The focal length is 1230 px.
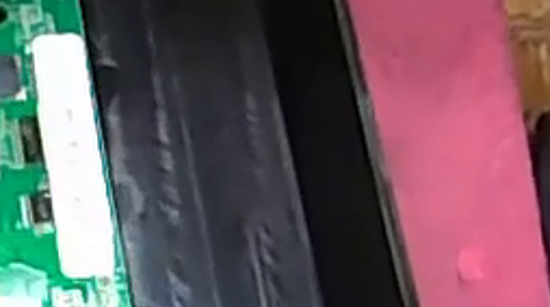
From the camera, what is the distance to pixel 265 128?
25.4 cm

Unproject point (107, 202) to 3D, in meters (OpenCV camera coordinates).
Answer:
(-0.032, 0.009, 0.236)

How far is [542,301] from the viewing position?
249 millimetres

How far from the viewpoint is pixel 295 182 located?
251mm

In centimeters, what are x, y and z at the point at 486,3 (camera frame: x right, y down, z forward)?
(4.5, -3.2, 27.3)

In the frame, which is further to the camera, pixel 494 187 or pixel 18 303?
pixel 494 187

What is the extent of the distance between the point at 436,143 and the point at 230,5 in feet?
0.169

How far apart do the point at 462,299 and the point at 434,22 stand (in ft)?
0.200

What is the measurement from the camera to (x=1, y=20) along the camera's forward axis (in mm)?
247

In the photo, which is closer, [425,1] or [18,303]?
[18,303]

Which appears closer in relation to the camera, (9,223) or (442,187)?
(9,223)

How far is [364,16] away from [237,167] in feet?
0.148

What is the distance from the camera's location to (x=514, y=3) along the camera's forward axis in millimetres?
878

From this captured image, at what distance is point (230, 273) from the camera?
0.242 metres

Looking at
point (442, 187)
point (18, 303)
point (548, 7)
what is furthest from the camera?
point (548, 7)

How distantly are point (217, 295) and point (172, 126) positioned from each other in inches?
1.43

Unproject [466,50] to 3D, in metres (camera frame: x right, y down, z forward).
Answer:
(0.041, -0.022, 0.268)

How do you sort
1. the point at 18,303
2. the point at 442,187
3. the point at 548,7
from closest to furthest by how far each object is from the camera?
the point at 18,303
the point at 442,187
the point at 548,7

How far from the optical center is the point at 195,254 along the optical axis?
24.2 cm

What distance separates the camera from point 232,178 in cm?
24.9

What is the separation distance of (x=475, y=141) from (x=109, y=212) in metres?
0.079

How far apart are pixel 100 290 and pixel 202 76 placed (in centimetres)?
5.2

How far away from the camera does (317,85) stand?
258 mm
